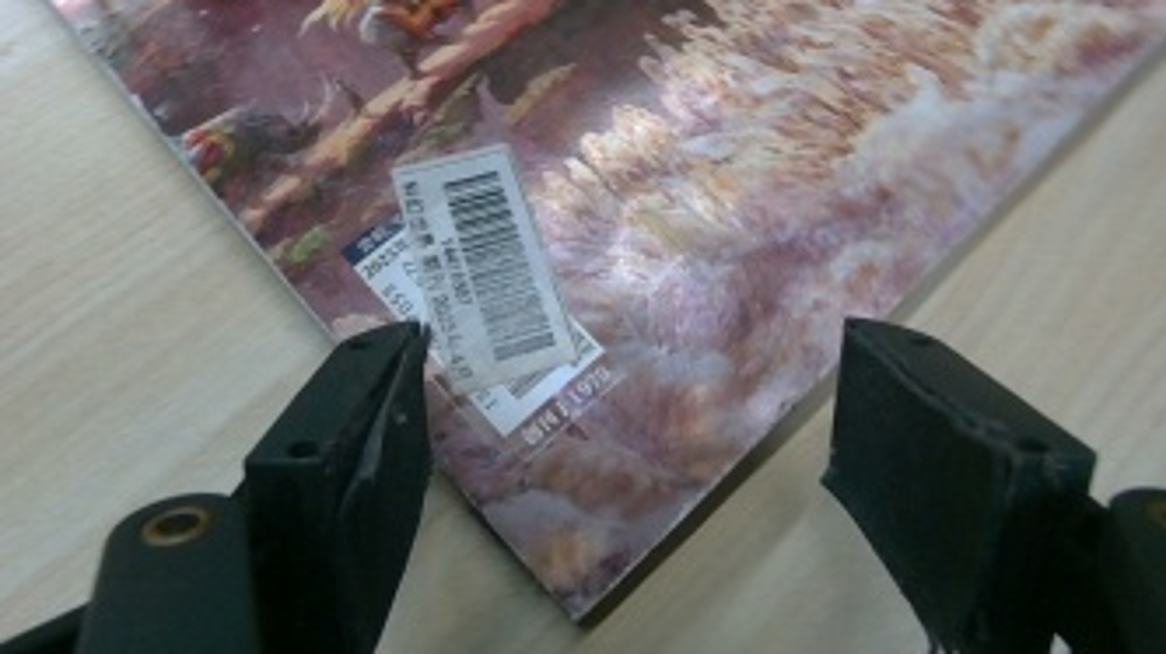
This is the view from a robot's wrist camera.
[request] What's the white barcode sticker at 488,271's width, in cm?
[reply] Approx. 2.2 cm.
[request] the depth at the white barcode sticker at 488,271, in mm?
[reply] Approx. 127 mm.
